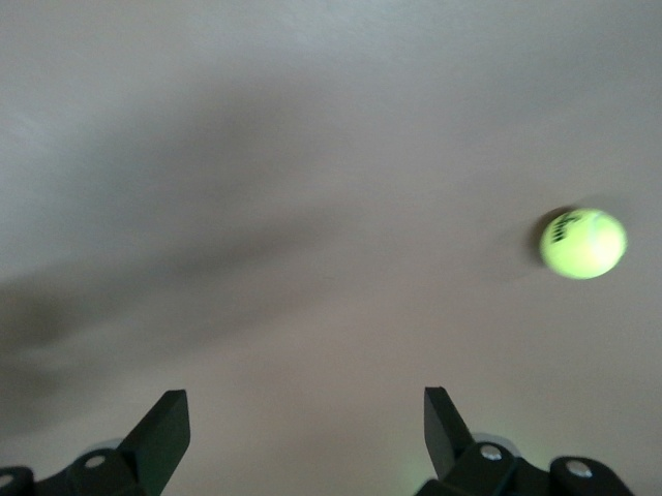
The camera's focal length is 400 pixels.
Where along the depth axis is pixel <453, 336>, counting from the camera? 19 inches
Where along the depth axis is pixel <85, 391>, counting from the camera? 19 inches
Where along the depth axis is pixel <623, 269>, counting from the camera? 18 inches
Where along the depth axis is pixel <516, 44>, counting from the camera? 13 inches
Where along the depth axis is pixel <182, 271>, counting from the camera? 16 inches
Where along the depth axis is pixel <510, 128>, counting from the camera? 15 inches
